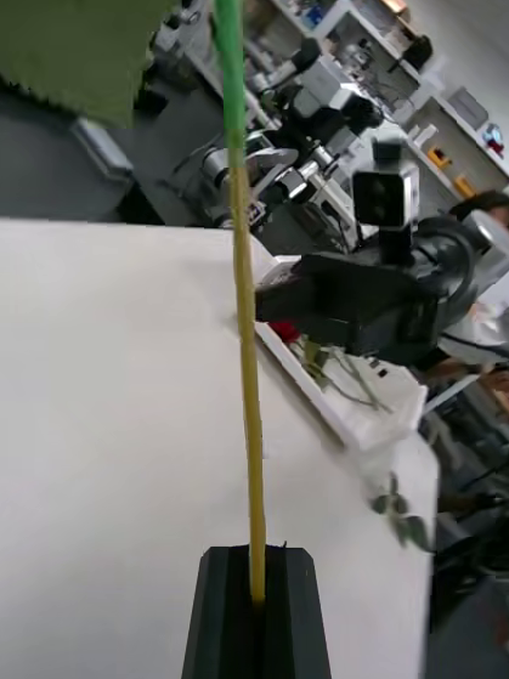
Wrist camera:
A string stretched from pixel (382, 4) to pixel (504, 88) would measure 1603 mm.
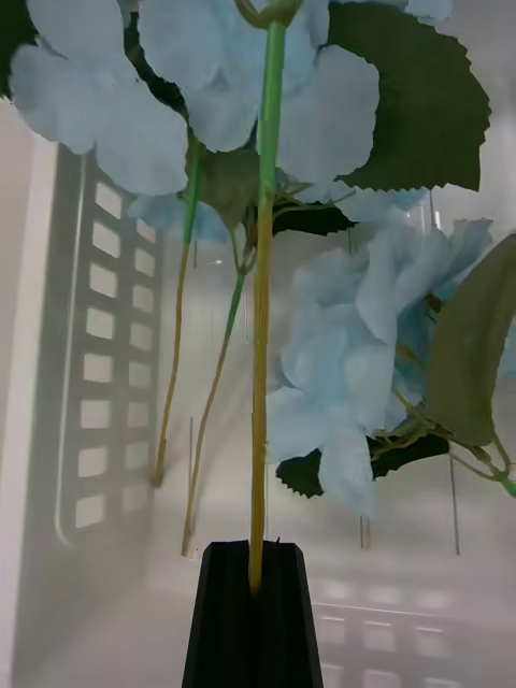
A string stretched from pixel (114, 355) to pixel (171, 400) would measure 54 mm.
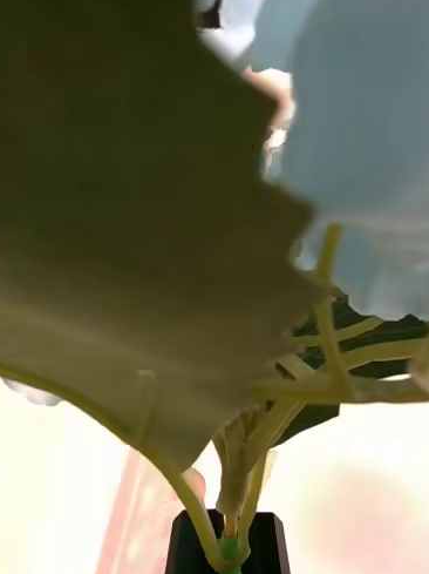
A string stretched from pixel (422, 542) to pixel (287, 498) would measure 84 mm.
